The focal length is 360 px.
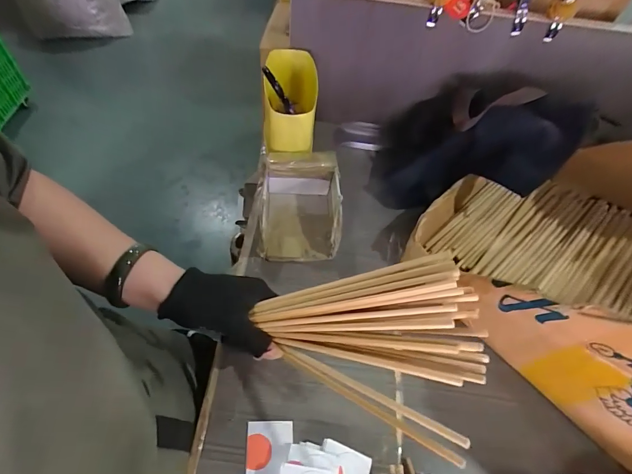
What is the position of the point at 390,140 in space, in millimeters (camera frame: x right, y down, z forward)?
(124, -162, 607)

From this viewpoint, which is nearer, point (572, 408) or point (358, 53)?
point (572, 408)

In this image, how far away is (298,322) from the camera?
0.333 metres

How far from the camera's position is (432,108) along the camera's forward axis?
574 millimetres

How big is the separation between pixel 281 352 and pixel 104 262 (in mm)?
192

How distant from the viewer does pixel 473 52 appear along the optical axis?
56.7cm

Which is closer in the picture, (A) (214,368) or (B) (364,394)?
(B) (364,394)

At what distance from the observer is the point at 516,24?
0.492 metres

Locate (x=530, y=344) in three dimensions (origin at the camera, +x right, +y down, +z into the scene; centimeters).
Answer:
(22.5, 11.3, 38.1)

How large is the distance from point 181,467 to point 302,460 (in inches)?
4.30

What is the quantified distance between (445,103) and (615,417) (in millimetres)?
443

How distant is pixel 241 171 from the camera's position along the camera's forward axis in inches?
59.55

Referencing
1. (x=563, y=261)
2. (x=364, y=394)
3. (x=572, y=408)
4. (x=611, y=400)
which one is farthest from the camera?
(x=563, y=261)

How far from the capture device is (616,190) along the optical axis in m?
0.540

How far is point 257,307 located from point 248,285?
2.6 cm

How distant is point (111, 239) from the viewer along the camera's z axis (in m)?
0.339

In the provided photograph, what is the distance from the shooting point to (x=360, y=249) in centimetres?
49.0

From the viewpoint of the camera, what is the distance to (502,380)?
40.3 cm

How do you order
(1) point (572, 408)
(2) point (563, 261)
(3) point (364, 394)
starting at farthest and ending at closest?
(2) point (563, 261)
(1) point (572, 408)
(3) point (364, 394)

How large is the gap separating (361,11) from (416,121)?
0.181 meters

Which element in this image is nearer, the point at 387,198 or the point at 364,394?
the point at 364,394

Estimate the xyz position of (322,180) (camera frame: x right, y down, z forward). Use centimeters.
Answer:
(0.8, -8.1, 50.8)

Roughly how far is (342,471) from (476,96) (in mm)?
490
